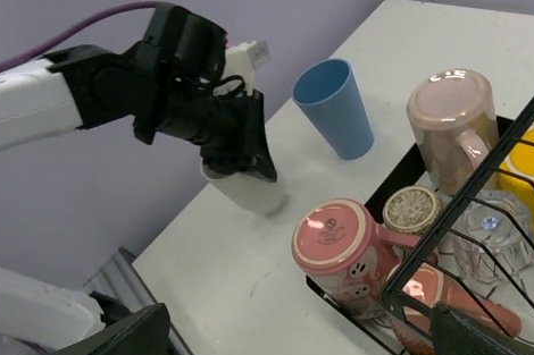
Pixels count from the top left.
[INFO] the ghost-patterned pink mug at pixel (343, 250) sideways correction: Right 4.0 centimetres.
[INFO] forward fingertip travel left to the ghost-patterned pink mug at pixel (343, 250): 17.6 centimetres.
